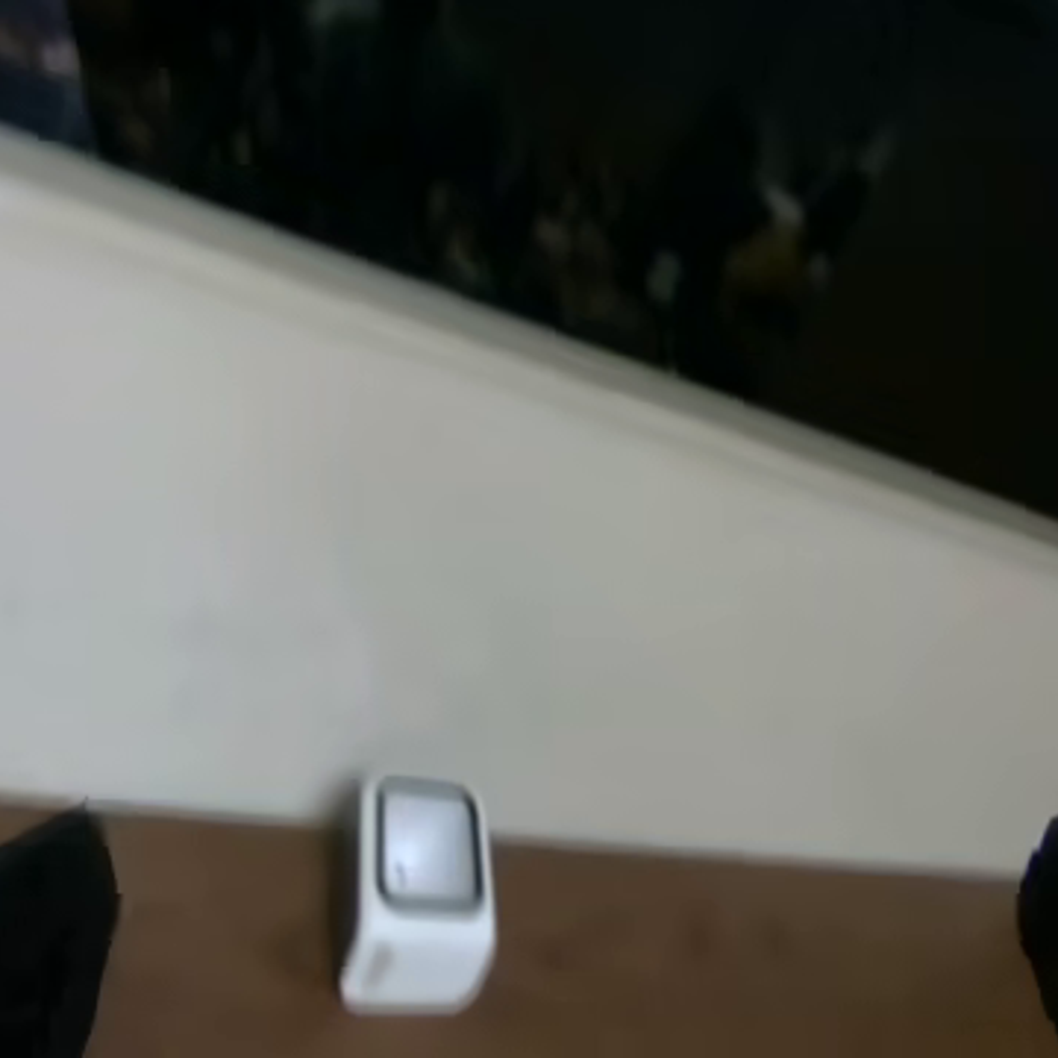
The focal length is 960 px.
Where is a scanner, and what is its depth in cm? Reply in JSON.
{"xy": [418, 880], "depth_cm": 57.1}
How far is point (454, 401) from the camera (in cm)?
52.2
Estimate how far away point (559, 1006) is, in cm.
62.6
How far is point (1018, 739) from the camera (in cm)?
88.6
